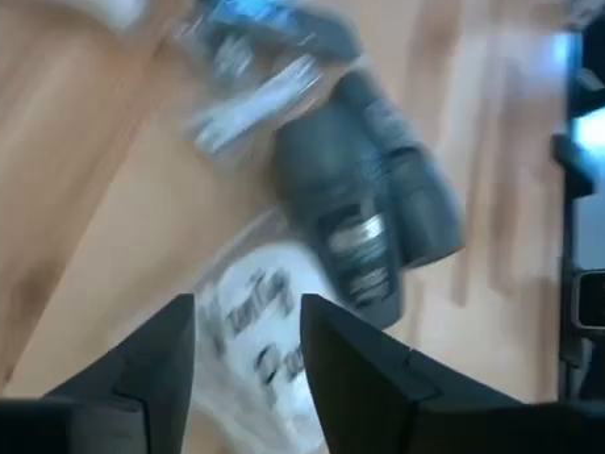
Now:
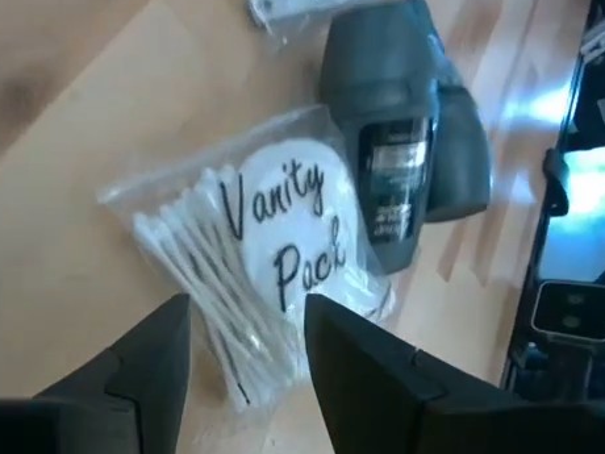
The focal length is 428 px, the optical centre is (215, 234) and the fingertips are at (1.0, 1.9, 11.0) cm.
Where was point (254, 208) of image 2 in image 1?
[232, 322]
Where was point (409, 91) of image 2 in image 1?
[350, 180]
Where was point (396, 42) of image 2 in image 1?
[328, 143]
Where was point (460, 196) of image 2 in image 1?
[431, 244]
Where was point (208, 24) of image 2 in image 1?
[168, 171]
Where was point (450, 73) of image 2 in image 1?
[397, 132]
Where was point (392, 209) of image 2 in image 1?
[365, 278]
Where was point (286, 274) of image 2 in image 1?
[269, 372]
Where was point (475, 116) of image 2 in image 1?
[429, 170]
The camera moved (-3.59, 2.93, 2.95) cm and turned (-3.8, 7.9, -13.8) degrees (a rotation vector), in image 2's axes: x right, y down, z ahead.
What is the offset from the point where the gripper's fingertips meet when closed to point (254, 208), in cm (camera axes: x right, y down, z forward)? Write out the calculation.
Same point in image 1: (232, 322)
Lens distortion: small
Corrected for the turn = (232, 322) rotated by (3.8, -7.9, 13.8) degrees = (155, 288)
Shift in x = 155 - 254 = -99 px
Pixels from centre = 155 - 215 = -60 px
Depth = (focal length * move right - pixels from centre * move ahead) / shift = (428 * (-3.59) - (-60) * 2.95) / (-99) = (-1536.52 - (-177)) / (-99) = -1359.52 / (-99) = 13.7 cm
Right of the camera = (x - centre x) * depth / focal length = (254 - 215) * 13.7 / 428 = 1.2 cm
Down from the camera = (y - centre y) * depth / focal length = (208 - 234) * 13.7 / 428 = -0.8 cm
Offset = (right, down, depth) - fingertips = (1.2, -0.8, 13.7) - (1.0, 1.9, 11.0) = (0.2, -2.7, 2.7) cm
Would the fingertips close on that exact spot? no
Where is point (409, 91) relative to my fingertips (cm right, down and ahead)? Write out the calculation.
Same point in image 1: (350, 180)
Lens distortion: small
Corrected for the turn = (350, 180) rotated by (3.8, -7.9, 13.8) degrees = (301, 180)
Shift in x = 301 - 409 = -108 px
Pixels from centre = 301 - 215 = 86 px
Depth = (focal length * move right - pixels from centre * move ahead) / shift = (428 * (-3.59) - 86 * 2.95) / (-108) = (-1536.52 - 253.7) / (-108) = -1790.22 / (-108) = 16.6 cm
Right of the camera = (x - centre x) * depth / focal length = (409 - 215) * 16.6 / 428 = 7.5 cm
Down from the camera = (y - centre y) * depth / focal length = (91 - 234) * 16.6 / 428 = -5.5 cm
Offset = (right, down, depth) - fingertips = (7.5, -5.5, 16.6) - (1.0, 1.9, 11.0) = (6.5, -7.4, 5.6) cm
Would the fingertips close on that exact spot? no
